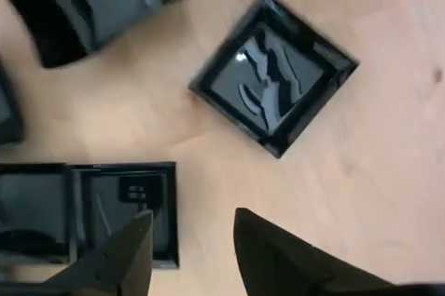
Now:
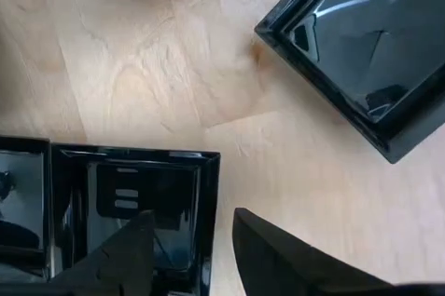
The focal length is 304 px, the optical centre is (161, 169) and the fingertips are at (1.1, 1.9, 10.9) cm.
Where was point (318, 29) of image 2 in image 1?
[228, 80]
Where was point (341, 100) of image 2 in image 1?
[248, 122]
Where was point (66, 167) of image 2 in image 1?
[77, 180]
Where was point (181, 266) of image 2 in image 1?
[160, 242]
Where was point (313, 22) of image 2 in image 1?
[225, 76]
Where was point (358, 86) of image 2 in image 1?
[257, 112]
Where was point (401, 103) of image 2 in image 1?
[285, 120]
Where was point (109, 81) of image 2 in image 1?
[103, 122]
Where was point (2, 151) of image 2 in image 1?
[31, 174]
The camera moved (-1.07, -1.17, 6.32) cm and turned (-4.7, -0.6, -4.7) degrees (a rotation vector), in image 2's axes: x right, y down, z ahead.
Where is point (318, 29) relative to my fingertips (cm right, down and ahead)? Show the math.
In image 1: (228, 80)
Lens distortion: small
Without the rotation = (228, 80) rotated by (4.7, 0.6, 4.7) degrees = (242, 58)
Shift in x = 242 − 318 = -76 px
Pixels from centre = 242 − 161 = 81 px
Depth = (focal length × move right − pixels from centre × move ahead) ÷ shift = (304 × (-1.07) − 81 × 6.32) ÷ (-76) = (-325.28 − 511.92) ÷ (-76) = -837.2 ÷ (-76) = 11.0 cm
Right of the camera = (x − centre x) × depth ÷ focal length = (318 − 161) × 11.0 ÷ 304 = 5.7 cm
Down from the camera = (y − centre y) × depth ÷ focal length = (29 − 169) × 11.0 ÷ 304 = -5.1 cm
From the fingertips = (right, down, depth) − fingertips = (5.7, -5.1, 11.0) − (1.1, 1.9, 10.9) = (4.6, -7.0, 0.1) cm
If I closed now, would that point be between the fingertips? no
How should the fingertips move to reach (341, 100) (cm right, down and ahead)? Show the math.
In image 1: (248, 122)
Lens distortion: small
Without the rotation = (248, 122) rotated by (4.7, 0.6, 4.7) degrees = (257, 104)
Shift in x = 257 − 341 = -84 px
Pixels from centre = 257 − 161 = 96 px
Depth = (focal length × move right − pixels from centre × move ahead) ÷ shift = (304 × (-1.07) − 96 × 6.32) ÷ (-84) = (-325.28 − 606.72) ÷ (-84) = -932 ÷ (-84) = 11.1 cm
Right of the camera ≈ 6.7 cm
Down from the camera ≈ -2.6 cm
From the fingertips = (right, down, depth) − fingertips = (6.7, -2.6, 11.1) − (1.1, 1.9, 10.9) = (5.6, -4.5, 0.2) cm
If I closed now, would that point be between the fingertips? no
